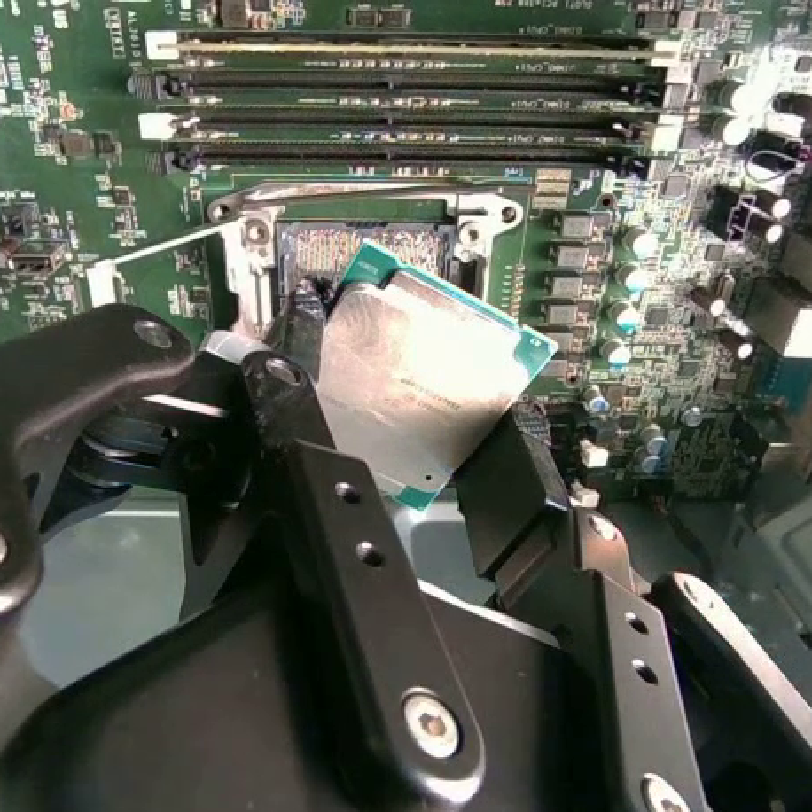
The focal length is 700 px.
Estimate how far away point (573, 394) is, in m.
0.268
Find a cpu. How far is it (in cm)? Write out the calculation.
Position in the image: (422, 380)
Endpoints: (322, 335), (489, 428)
Size in pixels = sqrt((489 - 322)^2 + (428 - 335)^2) = 191 px
Actual size ≈ 3.9 cm
Depth = focal length * actual size / size in pixels = 700 * 3.9 / 191 = 14.3 cm
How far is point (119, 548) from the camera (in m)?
0.268
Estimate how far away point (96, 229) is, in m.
0.233
